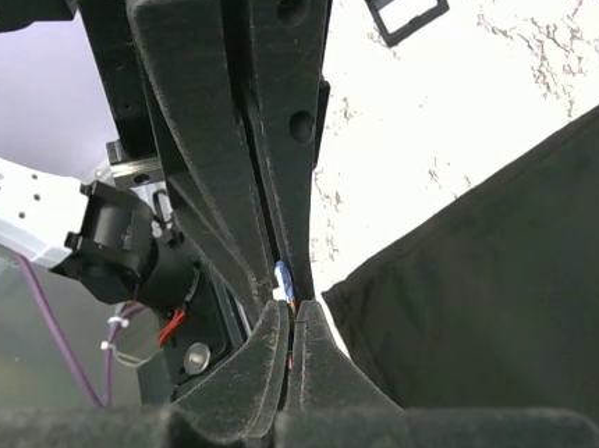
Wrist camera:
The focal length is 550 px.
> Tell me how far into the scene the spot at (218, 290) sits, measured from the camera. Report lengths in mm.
It's about 533 mm away.
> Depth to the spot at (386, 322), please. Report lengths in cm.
Looks like 41.7 cm.
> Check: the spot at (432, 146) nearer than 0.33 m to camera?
no
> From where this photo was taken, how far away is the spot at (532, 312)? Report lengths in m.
0.361 m, roughly.
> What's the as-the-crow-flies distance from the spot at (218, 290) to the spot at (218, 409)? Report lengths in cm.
Just about 46.1 cm.
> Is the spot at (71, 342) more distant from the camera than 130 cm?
no
